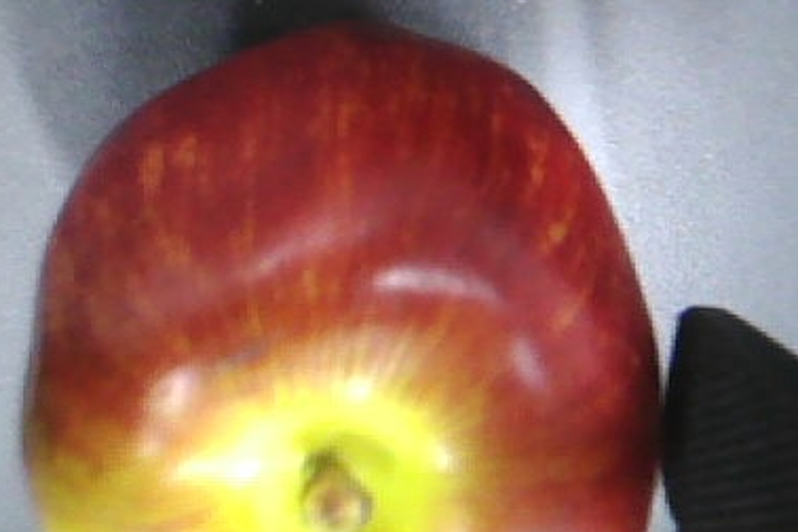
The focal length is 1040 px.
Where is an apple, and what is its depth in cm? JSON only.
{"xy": [343, 395], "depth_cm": 9.7}
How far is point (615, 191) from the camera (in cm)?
17.2
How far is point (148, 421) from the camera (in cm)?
9.9
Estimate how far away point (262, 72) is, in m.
0.114
